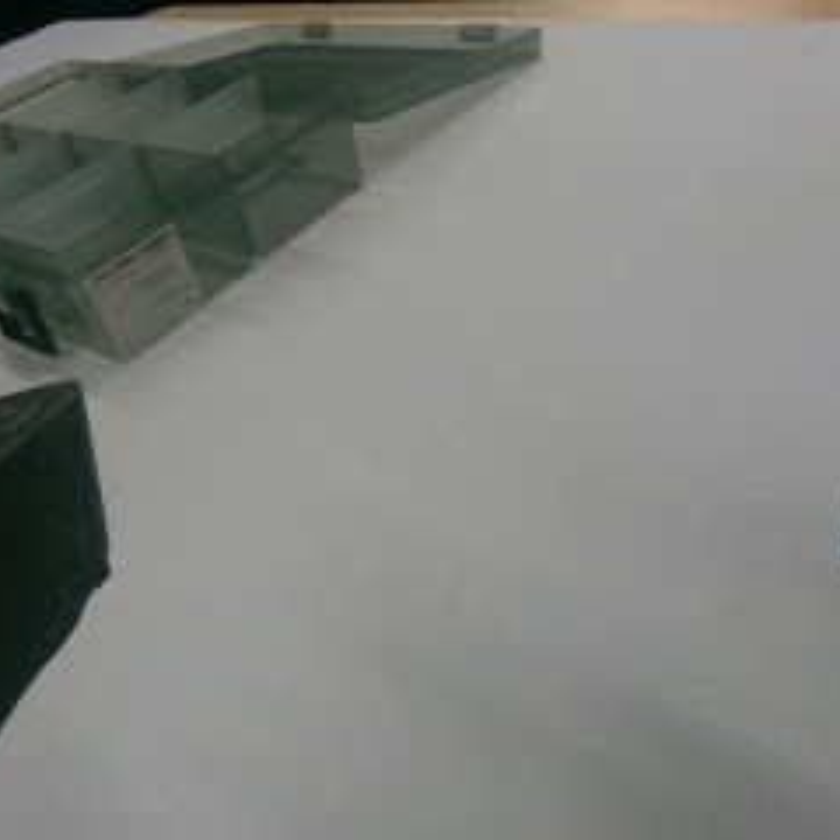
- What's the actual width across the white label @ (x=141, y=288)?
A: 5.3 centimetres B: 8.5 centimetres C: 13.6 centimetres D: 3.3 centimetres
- D
